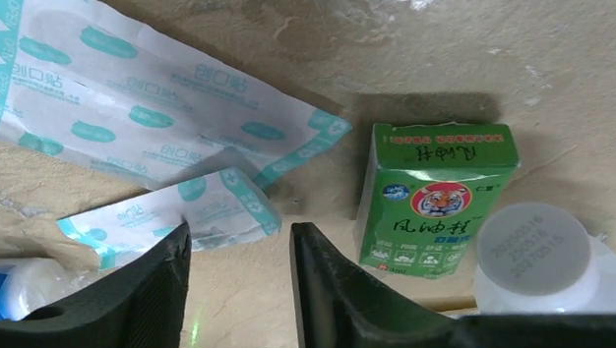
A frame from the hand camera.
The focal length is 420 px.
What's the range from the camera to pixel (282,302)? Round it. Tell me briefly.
About 23 cm.
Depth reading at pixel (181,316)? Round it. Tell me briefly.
It's 13 cm away.
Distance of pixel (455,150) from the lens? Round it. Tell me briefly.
Looks like 11 cm.
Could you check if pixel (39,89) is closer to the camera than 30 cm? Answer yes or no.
Yes
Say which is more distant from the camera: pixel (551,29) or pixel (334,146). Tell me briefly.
pixel (334,146)
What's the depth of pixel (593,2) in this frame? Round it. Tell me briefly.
That's 9 cm.
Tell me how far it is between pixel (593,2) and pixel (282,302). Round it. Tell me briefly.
Straight line: 19 cm.
